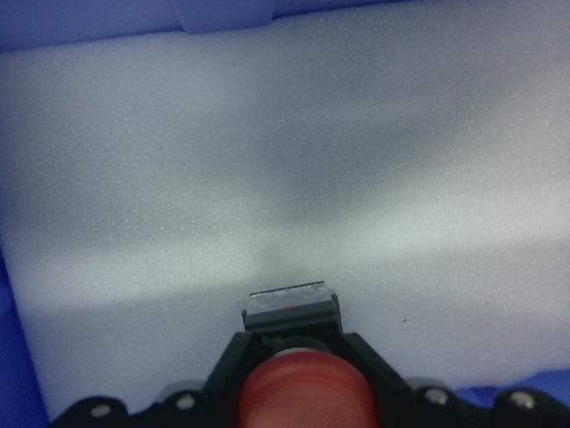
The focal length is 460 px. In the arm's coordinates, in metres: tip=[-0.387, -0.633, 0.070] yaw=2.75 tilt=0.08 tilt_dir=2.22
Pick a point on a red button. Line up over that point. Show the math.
Red button: at (306, 389)
Spot straight below the gripper: (283, 311)
Offset right in the image ≈ -0.003 m
Offset up in the image ≈ 0.015 m (measured in the arm's xy plane; from this camera angle, the point appears below the landing spot)
Image right, in the arm's axes = (cos(yaw), sin(yaw)) = (cos(2.75), sin(2.75)) = (-0.924, 0.382)
Image up, in the arm's axes = (-sin(yaw), cos(yaw)) = (-0.382, -0.924)
Move = offset right × image right + offset up × image up = -0.003 × (-0.924, 0.382) + 0.015 × (-0.382, -0.924) = (-0.003, -0.015) m
New position = tip + move = (-0.387, -0.633) + (-0.003, -0.015) = (-0.390, -0.648) m
Distance to move = √((-0.003)² + (-0.015)²) = 0.015 m
Lined up to begin with (within 0.02 m)? 0.015 < 0.02, so yes
